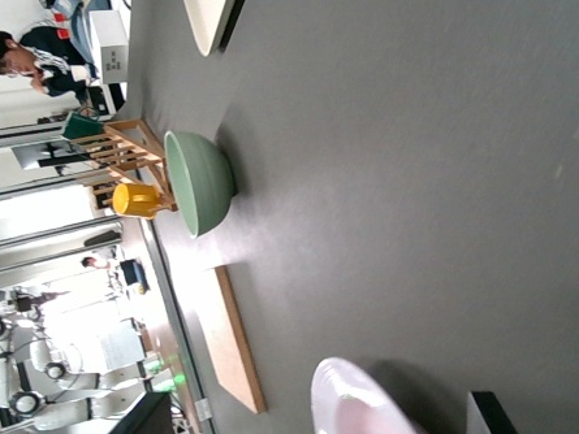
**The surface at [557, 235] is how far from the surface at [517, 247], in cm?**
2.4 centimeters

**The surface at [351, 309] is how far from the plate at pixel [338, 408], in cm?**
8.1 centimeters

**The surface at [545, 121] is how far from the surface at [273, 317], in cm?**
46.8 centimeters

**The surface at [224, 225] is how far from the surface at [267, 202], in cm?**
21.5 centimeters

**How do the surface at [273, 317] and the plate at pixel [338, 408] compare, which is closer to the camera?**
Should be the plate at pixel [338, 408].

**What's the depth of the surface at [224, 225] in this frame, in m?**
Looks like 0.726 meters.

